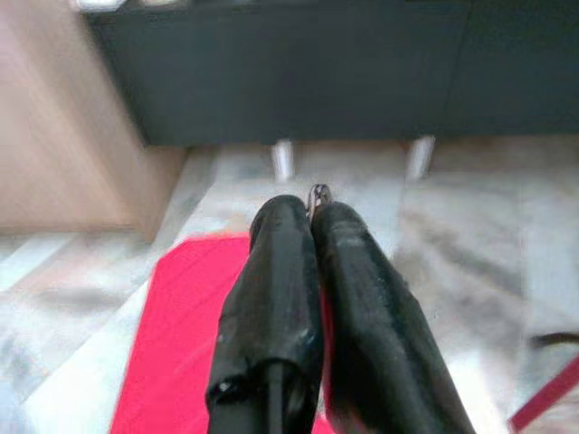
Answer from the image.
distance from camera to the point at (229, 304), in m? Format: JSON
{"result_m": 0.062}

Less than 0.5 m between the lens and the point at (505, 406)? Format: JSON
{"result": false}

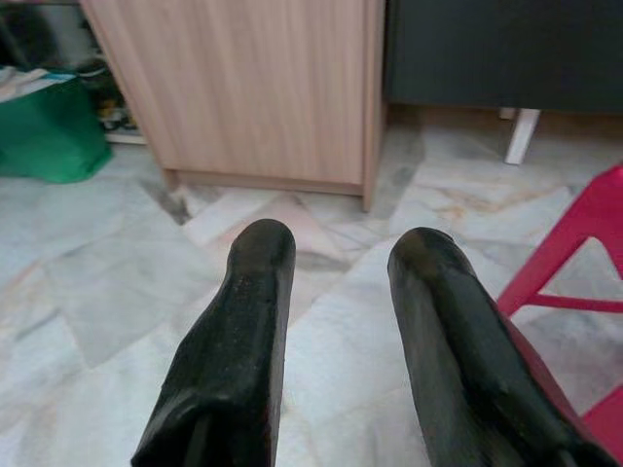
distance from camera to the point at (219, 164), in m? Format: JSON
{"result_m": 1.003}

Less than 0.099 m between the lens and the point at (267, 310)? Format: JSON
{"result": true}

